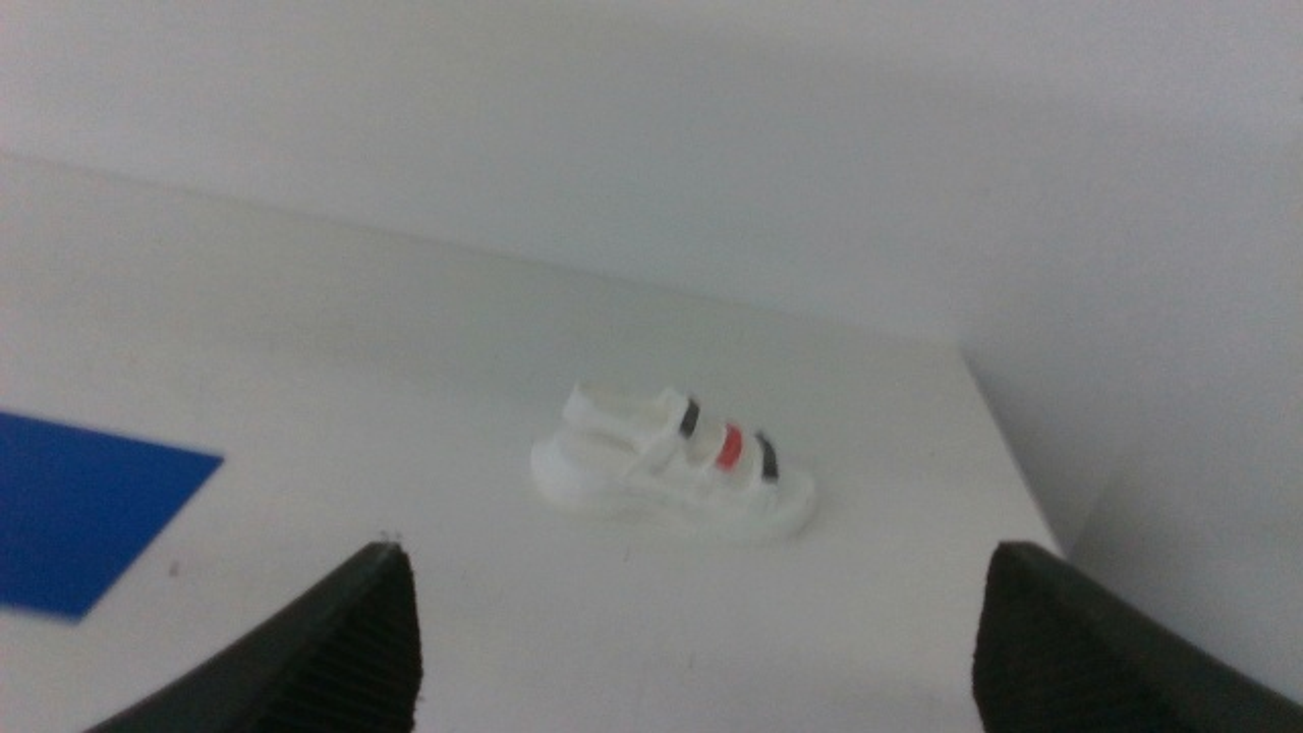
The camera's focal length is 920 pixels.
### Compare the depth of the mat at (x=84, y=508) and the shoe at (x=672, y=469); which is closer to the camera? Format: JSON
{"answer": "mat"}

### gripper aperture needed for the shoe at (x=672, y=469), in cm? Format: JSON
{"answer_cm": 5.6}

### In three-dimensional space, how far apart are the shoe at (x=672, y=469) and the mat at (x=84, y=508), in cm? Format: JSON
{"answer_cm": 23.3}

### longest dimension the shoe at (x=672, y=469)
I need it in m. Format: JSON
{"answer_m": 0.128}

